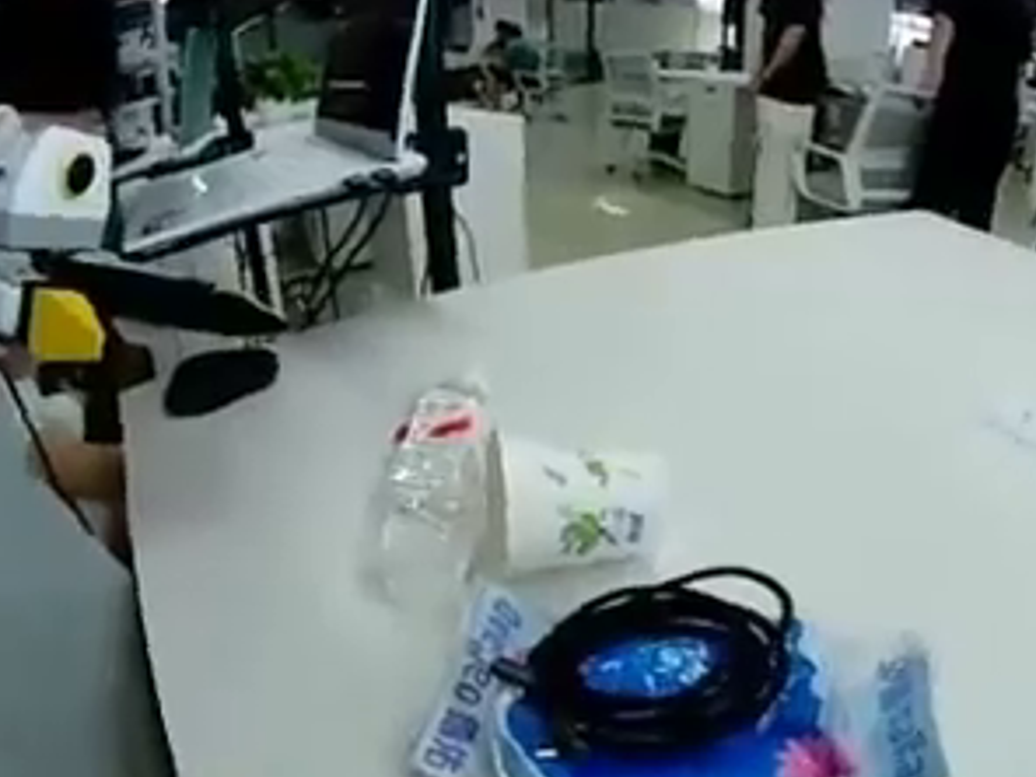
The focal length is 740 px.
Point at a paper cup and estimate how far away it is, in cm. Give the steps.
Position in the image: (568, 505)
Endpoints: (498, 504), (666, 504)
Apparent size = 666 − 498 = 168 px
True size ≈ 8.1 cm
Distance = focal length × true size ÷ apparent size = 740 × 8.1 ÷ 168 = 35.7 cm
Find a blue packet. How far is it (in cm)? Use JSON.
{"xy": [841, 768], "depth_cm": 26.2}
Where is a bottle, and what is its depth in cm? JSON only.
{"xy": [428, 512], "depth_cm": 34.6}
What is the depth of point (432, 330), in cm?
63.4
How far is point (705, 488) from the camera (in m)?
0.443
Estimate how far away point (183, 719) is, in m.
0.288
